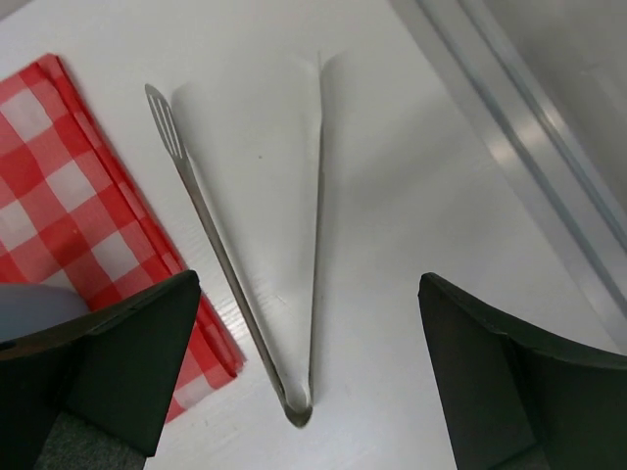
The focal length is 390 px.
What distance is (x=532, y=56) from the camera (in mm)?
312

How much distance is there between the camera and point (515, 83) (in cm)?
31.1

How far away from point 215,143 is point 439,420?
11.00 inches

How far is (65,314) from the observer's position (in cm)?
26.2

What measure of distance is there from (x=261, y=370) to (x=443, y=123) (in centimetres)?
24.1

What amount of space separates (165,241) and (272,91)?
14.5 cm

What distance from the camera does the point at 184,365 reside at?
11.29 inches

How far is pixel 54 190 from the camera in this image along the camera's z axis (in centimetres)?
29.6

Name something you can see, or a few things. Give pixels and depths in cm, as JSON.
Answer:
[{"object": "rail", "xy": [529, 166], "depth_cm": 30.8}]

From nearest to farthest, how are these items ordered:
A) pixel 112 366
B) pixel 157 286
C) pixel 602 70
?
pixel 112 366 < pixel 157 286 < pixel 602 70

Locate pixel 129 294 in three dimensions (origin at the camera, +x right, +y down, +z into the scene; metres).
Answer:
(-0.149, 0.048, 0.296)

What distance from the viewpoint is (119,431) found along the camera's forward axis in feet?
0.31

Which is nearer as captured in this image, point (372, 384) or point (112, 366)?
point (112, 366)

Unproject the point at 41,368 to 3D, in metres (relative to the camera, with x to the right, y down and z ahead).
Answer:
(-0.051, 0.025, 0.069)

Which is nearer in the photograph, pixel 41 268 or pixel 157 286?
pixel 157 286

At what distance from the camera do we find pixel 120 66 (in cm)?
30.3

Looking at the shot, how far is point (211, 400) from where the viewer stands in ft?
0.98

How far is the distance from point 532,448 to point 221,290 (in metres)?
0.26
